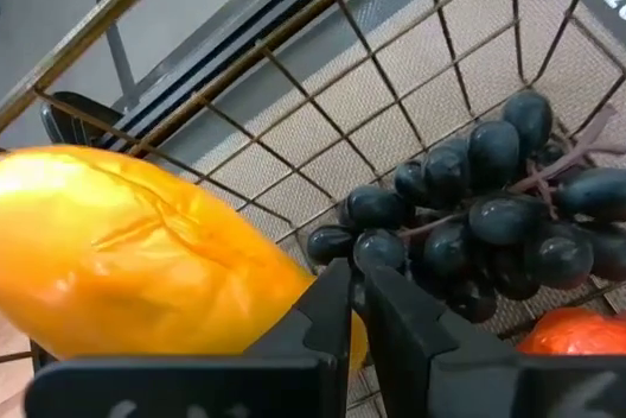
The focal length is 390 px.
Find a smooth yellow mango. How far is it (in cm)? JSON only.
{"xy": [125, 268], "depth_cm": 8.4}
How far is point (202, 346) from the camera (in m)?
0.090
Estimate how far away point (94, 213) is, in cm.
8.5
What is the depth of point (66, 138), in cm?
25.2
